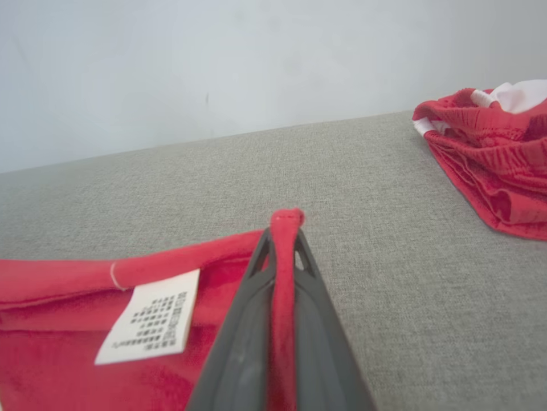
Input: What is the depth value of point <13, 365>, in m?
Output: About 0.137 m
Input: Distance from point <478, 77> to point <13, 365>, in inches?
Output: About 23.6 in
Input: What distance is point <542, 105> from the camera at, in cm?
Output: About 19.0 cm
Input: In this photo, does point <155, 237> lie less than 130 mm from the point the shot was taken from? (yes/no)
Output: No
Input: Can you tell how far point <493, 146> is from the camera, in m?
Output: About 0.155 m
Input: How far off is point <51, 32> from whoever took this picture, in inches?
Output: About 17.8 in
